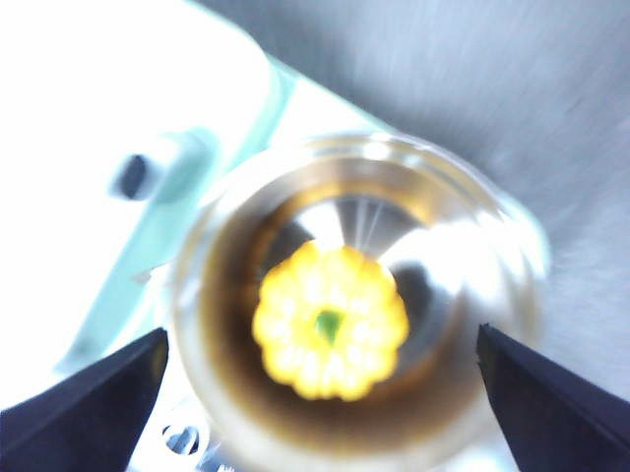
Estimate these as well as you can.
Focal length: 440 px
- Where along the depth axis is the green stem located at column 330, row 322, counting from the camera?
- 222 millimeters.
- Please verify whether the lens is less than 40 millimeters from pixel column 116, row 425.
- Nope.
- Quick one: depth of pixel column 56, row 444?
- 79 millimeters.
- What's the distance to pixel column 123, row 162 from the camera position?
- 211 millimeters.
